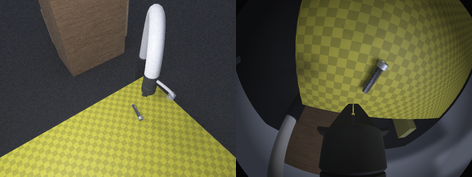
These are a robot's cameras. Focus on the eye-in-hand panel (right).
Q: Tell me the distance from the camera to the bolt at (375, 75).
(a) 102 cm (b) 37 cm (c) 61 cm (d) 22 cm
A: d
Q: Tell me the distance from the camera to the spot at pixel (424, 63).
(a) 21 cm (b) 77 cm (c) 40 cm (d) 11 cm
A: a
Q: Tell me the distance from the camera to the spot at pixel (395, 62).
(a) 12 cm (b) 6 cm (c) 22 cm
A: c
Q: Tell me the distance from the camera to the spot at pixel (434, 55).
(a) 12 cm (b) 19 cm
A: b
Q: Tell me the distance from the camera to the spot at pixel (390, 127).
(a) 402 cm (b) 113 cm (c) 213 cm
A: c
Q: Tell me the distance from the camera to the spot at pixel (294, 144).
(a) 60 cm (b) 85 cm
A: b
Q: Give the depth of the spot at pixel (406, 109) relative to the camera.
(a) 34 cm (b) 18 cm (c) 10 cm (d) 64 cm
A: a
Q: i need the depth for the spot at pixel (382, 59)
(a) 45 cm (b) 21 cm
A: b
